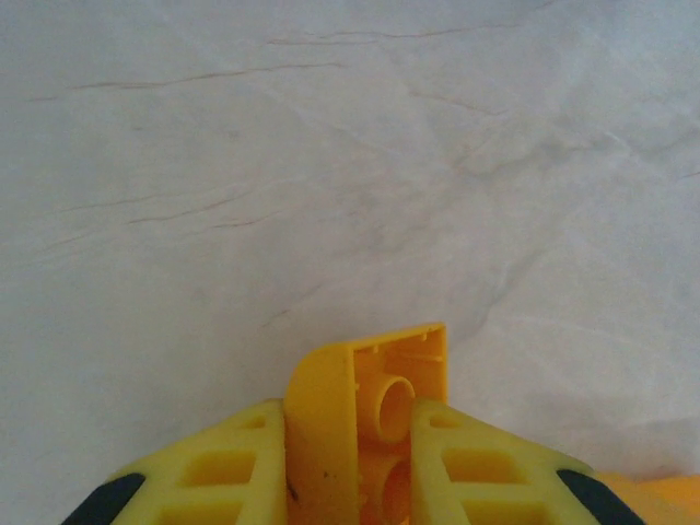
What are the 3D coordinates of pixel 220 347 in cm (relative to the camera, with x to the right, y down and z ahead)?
(-3.0, 2.0, 10.3)

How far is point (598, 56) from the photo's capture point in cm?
13.1

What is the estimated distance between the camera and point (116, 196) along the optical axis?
0.322 feet

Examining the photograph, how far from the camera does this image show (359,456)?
0.269 ft

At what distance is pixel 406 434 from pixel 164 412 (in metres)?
0.059

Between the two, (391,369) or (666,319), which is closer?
(391,369)

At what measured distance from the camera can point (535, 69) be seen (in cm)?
12.6

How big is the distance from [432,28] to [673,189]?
9.4 cm

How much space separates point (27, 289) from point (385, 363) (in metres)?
0.081

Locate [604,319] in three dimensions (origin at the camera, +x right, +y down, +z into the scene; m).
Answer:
(0.080, 0.017, 0.130)

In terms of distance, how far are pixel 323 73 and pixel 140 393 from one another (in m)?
0.090

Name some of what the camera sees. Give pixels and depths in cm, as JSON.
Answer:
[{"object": "tabletop", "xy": [328, 164], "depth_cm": 11.0}, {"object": "yellow brick", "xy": [370, 377], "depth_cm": 8.5}]

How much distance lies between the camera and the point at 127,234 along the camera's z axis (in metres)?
0.099

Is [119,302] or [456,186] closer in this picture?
[119,302]

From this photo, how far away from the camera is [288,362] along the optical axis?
10.7 cm

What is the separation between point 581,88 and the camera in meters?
0.129

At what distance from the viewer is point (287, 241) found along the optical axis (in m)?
0.107
